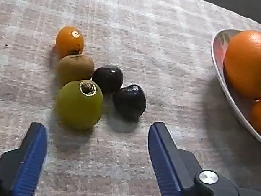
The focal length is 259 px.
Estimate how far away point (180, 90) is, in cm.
23.4
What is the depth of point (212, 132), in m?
0.21
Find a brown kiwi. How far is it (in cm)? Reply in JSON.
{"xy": [75, 67], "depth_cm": 19.2}
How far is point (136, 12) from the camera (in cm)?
30.0
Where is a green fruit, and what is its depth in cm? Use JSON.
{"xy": [79, 105], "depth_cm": 16.5}
